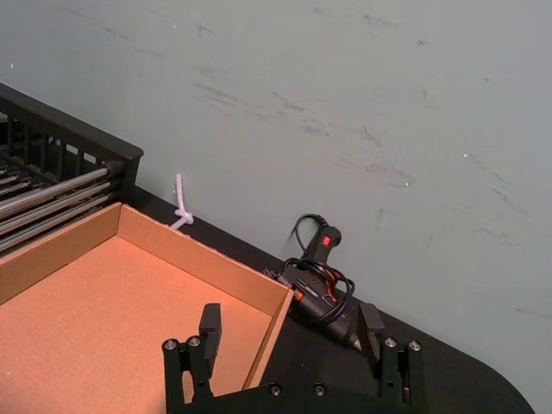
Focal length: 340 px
From where this photo was taken, how far away is the glue gun at <321, 274>? Tell me briefly. Depth: 35.3 centimeters.
The spot at pixel <231, 134> is how far from the camera? Tell me briefly. Somewhere near 41.0 centimeters.
how far away is the spot at pixel <514, 185> from the camera in this shot
Tell me briefly. Close to 34.2 centimeters.
